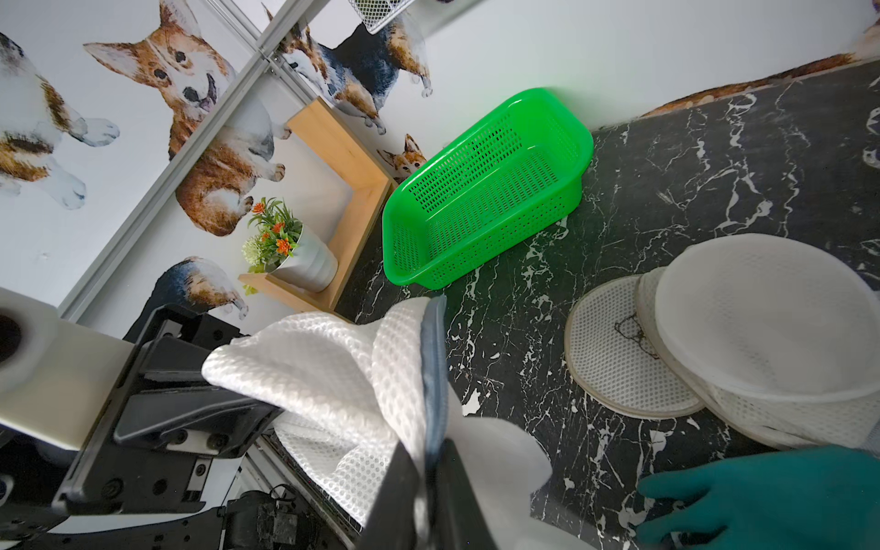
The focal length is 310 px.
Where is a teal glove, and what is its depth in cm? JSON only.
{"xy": [786, 514], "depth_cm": 23.8}
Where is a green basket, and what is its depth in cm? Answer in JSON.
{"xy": [499, 184], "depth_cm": 63.2}
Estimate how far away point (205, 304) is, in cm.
65.3
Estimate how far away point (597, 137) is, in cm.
54.2
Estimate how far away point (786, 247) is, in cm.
30.0
